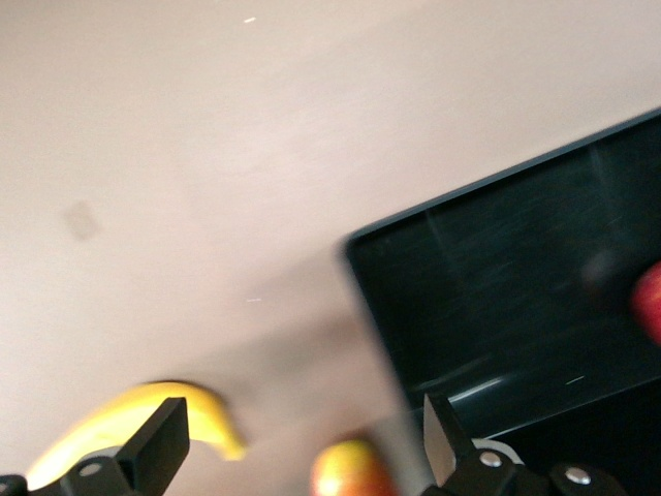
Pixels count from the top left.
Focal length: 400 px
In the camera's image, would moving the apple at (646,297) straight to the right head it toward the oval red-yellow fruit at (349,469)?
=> No.
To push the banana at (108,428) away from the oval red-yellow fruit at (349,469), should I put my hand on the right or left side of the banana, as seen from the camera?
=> Right.
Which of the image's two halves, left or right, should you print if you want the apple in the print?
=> Right.
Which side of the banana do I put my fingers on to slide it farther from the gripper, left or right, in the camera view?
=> Right.
